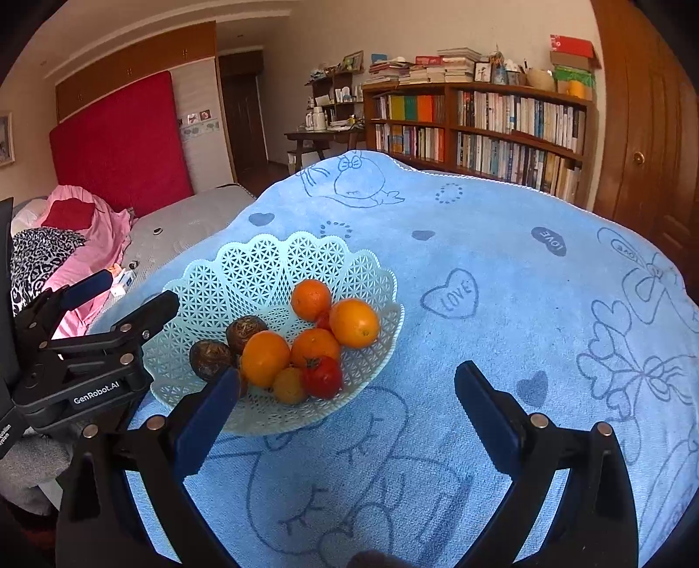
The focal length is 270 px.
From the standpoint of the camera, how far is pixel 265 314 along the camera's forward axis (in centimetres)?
26.5

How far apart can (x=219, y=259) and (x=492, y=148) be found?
1468 millimetres

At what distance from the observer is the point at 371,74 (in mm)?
1533

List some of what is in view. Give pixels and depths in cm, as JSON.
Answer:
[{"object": "blue towel", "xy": [503, 262], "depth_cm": 29.6}, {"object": "pale lattice basket", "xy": [280, 271], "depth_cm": 28.7}, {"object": "tomato", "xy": [322, 376], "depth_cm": 16.2}]

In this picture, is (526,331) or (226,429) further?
(526,331)

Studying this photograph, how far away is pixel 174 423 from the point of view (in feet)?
0.208

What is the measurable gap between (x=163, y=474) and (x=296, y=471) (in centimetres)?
12.3

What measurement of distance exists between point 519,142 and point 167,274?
1.473 metres

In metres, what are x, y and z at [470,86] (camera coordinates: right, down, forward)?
(0.646, -1.058, 1.004)

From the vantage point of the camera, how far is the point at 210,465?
5.57 inches

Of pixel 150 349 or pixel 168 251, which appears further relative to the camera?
pixel 168 251

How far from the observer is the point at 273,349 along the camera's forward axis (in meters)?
0.186

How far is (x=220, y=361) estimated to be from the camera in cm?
19.1

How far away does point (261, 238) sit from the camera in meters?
0.280

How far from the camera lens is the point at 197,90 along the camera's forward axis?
7.695 ft

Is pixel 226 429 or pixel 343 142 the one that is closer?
pixel 226 429

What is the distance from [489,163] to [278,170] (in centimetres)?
379.1

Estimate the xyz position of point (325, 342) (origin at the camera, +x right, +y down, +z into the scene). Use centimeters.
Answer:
(-1.6, 4.0, 19.5)
